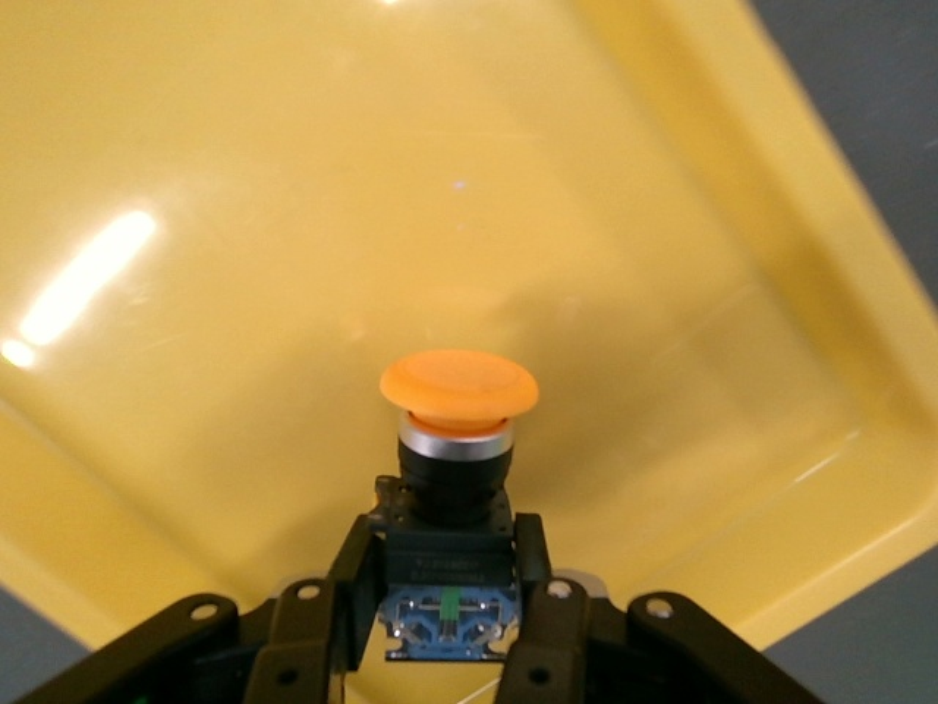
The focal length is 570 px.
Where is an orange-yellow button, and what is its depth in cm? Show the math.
Position in the image: (455, 389)
Edges: (381, 390), (537, 390)
Apparent span = 537 − 381 = 156 px
Actual span ≈ 3.9 cm
Distance from the camera = focal length × actual span ÷ apparent span = 570 × 3.9 ÷ 156 = 14.2 cm
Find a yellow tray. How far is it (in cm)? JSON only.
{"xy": [601, 194], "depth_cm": 17.1}
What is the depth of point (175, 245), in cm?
17.3
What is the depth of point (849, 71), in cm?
16.3
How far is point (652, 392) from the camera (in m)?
0.19
